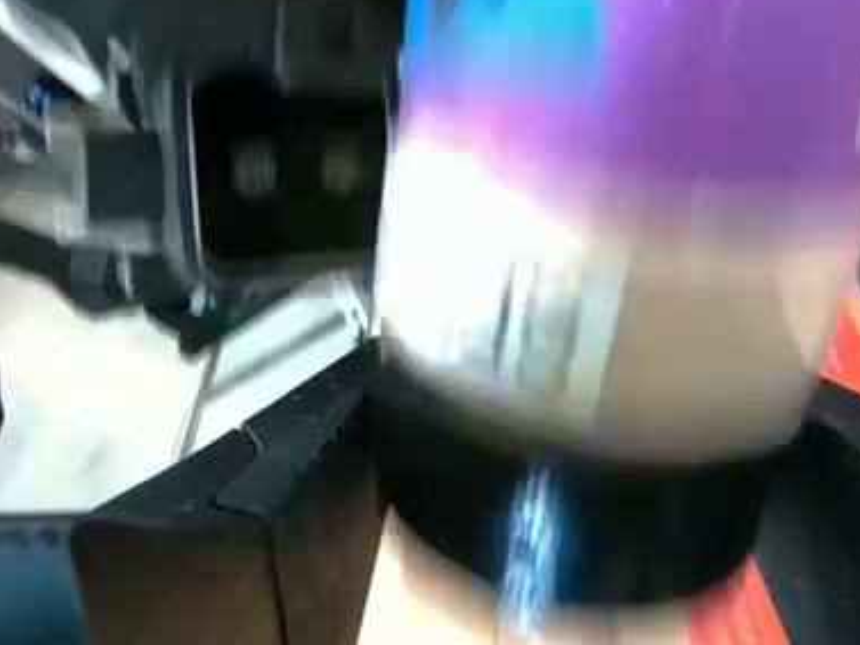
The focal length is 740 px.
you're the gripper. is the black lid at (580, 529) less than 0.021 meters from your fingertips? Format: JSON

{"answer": false}

